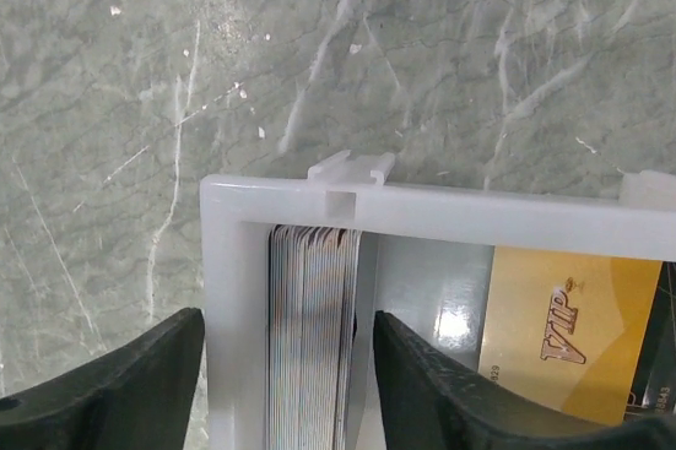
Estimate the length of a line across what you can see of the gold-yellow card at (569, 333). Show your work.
Real span ≈ 5.4 cm
Edge pixels: (484, 320), (641, 344)
Span in pixels = sqrt((641 - 484)^2 + (344 - 320)^2) = 159 px
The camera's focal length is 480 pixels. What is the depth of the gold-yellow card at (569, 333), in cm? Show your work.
Distance = focal length * real span / span in pixels = 480 * 5.4 / 159 = 16.3 cm
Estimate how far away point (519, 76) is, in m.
0.163
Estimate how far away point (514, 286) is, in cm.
17.2
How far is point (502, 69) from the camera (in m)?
0.163
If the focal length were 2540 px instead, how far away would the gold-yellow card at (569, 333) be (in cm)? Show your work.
Distance = focal length * real span / span in pixels = 2540 * 5.4 / 159 = 86.3 cm
